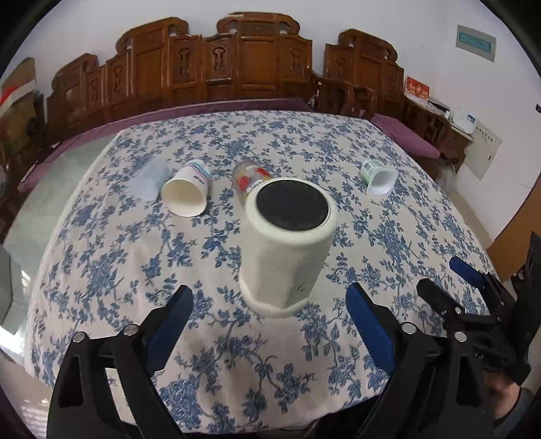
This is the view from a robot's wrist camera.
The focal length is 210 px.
### Nearer to camera: the flowered tablecloth at (135, 257), or the small white square pot at (377, 177)?
1) the small white square pot 2) the flowered tablecloth
2)

### How far is the surface at (443, 170) from where the picture was taken?
1) 660 mm 2) 3797 mm 3) 2119 mm 4) 1183 mm
4)

### Going by depth from the camera, is the carved wooden bench at (237, 64) the nearer one relative to the white paper cup at (188, 192)?
1) No 2) Yes
1)

### Can you tell how far the surface at (248, 142) is from the camera?
1) 753 mm 2) 480 mm
2)

